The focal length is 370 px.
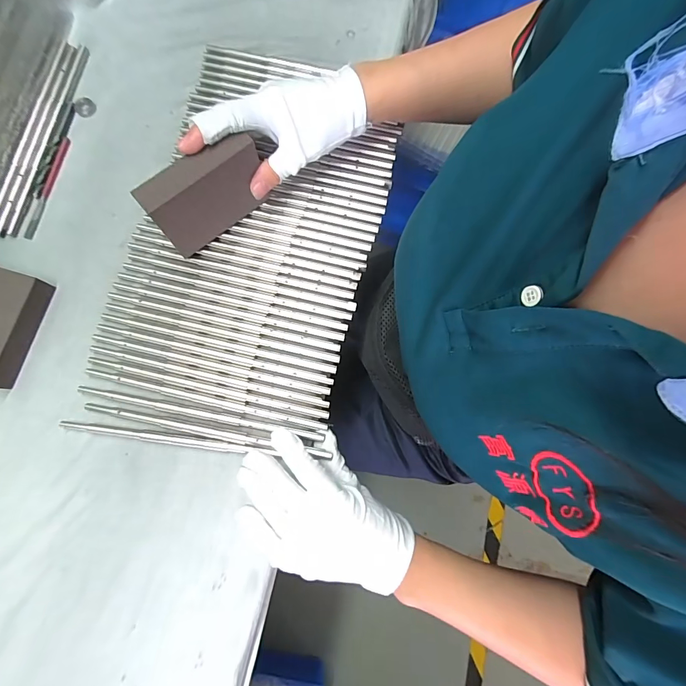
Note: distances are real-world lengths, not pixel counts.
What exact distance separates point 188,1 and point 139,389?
16.21 inches

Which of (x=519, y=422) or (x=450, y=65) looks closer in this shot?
(x=519, y=422)

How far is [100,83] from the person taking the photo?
1.242 ft

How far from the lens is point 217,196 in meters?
0.30

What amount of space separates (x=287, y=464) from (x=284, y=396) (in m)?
0.06

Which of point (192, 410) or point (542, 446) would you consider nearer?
point (542, 446)

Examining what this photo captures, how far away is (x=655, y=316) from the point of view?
0.15 metres

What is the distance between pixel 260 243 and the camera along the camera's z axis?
345 mm

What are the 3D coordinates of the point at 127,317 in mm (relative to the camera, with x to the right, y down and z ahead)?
(-193, -23, 332)

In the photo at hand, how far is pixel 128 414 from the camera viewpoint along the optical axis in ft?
1.04

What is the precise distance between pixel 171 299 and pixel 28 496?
196 millimetres

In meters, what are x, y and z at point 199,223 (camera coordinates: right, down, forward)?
(-0.121, -0.100, 0.312)

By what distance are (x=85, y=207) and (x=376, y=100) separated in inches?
11.30

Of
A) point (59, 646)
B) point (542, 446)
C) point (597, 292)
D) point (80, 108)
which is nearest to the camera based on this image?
point (597, 292)

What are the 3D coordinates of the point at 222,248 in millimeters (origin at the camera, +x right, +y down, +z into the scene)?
(-112, -87, 344)

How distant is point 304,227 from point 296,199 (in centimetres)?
3.0

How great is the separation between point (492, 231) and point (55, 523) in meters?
0.39

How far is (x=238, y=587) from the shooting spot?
29.2cm

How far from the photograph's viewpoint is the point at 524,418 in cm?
18.9

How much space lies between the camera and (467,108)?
33.2cm

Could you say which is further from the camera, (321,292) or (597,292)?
(321,292)

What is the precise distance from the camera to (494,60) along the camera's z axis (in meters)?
0.30

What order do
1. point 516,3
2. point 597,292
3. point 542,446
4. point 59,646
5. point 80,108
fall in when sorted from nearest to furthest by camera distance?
point 597,292 → point 542,446 → point 59,646 → point 80,108 → point 516,3
